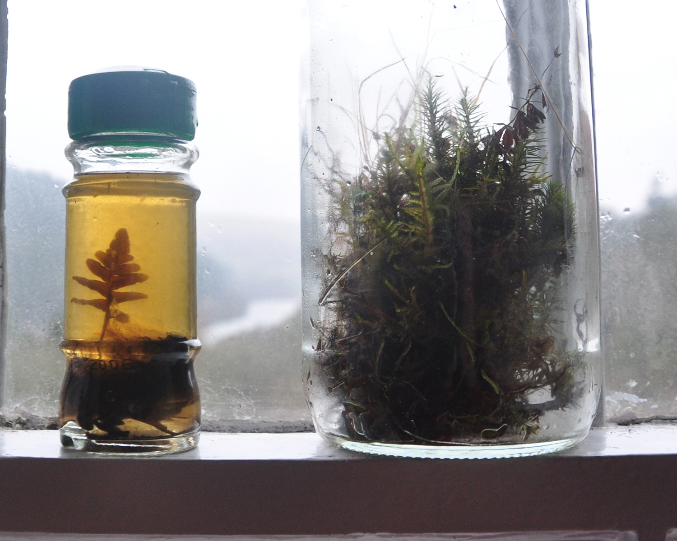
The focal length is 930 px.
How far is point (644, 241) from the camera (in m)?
0.344
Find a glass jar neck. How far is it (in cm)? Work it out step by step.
Position in the image: (131, 154)
Edges: (66, 154), (197, 155)
Apparent size = √((197 − 66)² + (155 − 154)²) = 131 px
Physical size ≈ 4.1 cm
Depth = focal length × physical size / apparent size = 930 × 4.1 / 131 = 29.1 cm
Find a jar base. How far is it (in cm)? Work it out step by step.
Position in the image: (456, 450)
Edges: (324, 437), (582, 439)
Apparent size = √((582 − 324)² + (439 − 437)²) = 258 px
Physical size ≈ 7.3 cm
Depth = focal length × physical size / apparent size = 930 × 7.3 / 258 = 26.3 cm
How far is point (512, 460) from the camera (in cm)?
27.5
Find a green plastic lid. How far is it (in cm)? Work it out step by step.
Position in the image: (132, 103)
Edges: (68, 103), (194, 104)
Apparent size = √((194 − 68)² + (104 − 103)²) = 126 px
Physical size ≈ 3.8 cm
Depth = focal length × physical size / apparent size = 930 × 3.8 / 126 = 28.0 cm
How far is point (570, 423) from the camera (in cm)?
27.4
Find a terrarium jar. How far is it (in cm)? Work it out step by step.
Position in the image: (130, 266)
Edges: (130, 450), (132, 68)
Apparent size = √((132 − 130)² + (450 − 68)²) = 382 px
Physical size ≈ 11.7 cm
Depth = focal length × physical size / apparent size = 930 × 11.7 / 382 = 28.5 cm
